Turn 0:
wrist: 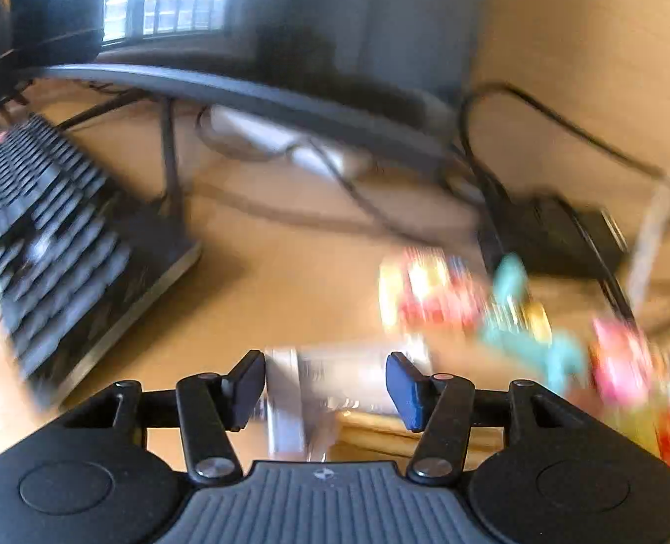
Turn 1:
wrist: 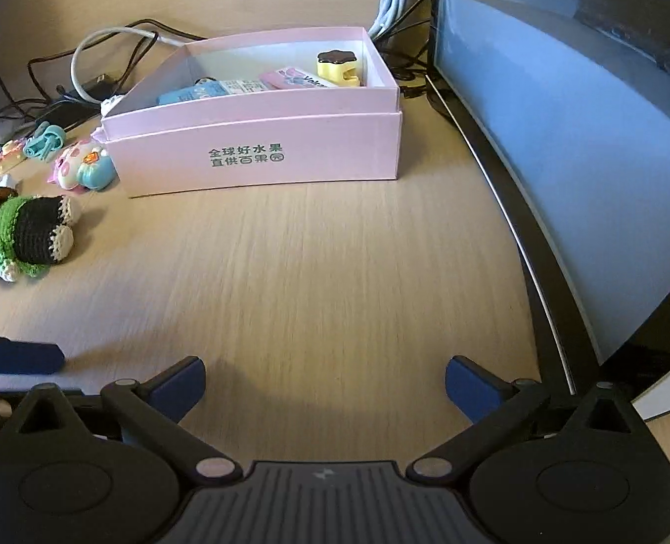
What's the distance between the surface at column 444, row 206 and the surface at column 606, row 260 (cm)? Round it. about 14 cm
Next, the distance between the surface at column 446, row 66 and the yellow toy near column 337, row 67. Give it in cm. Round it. about 11 cm
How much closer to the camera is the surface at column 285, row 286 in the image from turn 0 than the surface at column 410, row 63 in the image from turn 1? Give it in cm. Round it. 17 cm
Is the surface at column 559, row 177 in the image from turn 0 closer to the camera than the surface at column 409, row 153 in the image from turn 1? yes
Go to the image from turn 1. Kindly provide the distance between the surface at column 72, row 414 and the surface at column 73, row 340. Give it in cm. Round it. about 16 cm
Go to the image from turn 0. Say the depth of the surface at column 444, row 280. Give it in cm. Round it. about 22 cm
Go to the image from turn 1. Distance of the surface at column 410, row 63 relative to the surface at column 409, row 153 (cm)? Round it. about 19 cm
